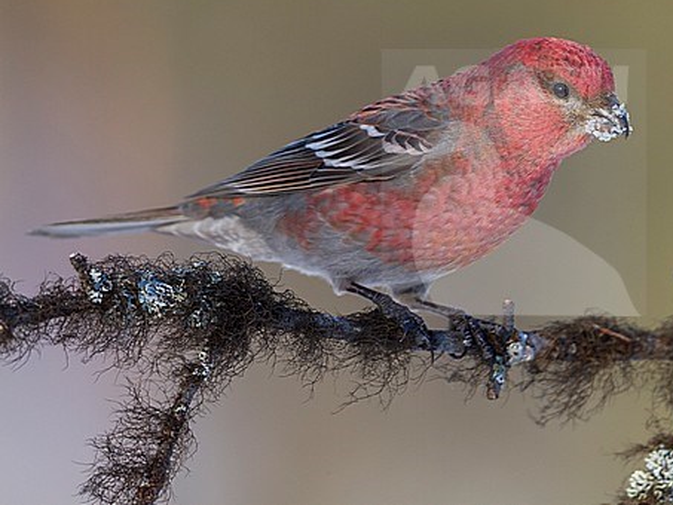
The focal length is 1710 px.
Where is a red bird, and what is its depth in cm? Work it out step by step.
Position in the image: (406, 177)
Opposite edges: (36, 230), (620, 106)
Apparent span = sqrt((620 - 36)^2 + (230 - 106)^2) = 597 px
Physical span: about 21.0 cm
Depth = focal length * physical span / apparent span = 1710 * 21.0 / 597 = 60.2 cm
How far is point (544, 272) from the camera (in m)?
0.661
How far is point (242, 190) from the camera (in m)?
0.616
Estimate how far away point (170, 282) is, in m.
0.502
